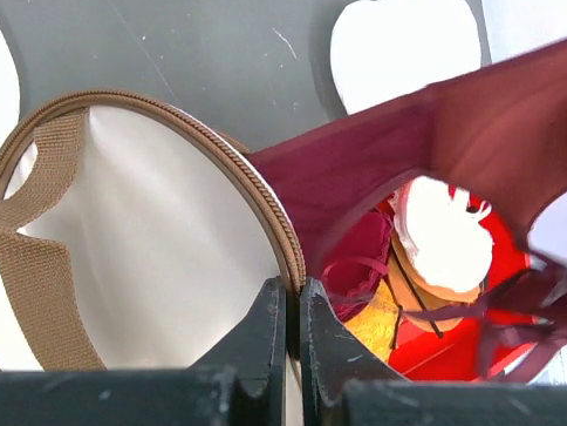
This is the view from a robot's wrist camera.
closer to viewer the point at (141,208) vs the point at (184,100) = point at (141,208)
3D dist the point at (1,205) to the point at (143,35) (cm) = 28.2
measured distance the point at (206,363) to the point at (141,208) (cm) = 8.8
